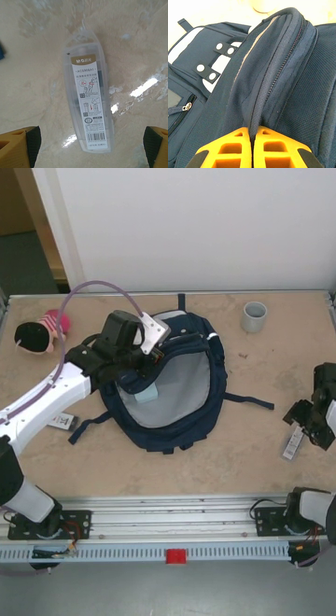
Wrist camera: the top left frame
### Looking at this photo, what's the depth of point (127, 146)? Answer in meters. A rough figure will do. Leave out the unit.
0.18

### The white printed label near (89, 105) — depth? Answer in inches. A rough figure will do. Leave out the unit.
6

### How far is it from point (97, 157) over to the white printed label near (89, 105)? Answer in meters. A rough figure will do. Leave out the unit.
0.09

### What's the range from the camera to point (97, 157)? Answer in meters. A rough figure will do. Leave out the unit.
0.19

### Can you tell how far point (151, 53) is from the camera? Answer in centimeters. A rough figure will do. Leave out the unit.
14

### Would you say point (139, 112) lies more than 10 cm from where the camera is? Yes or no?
Yes.

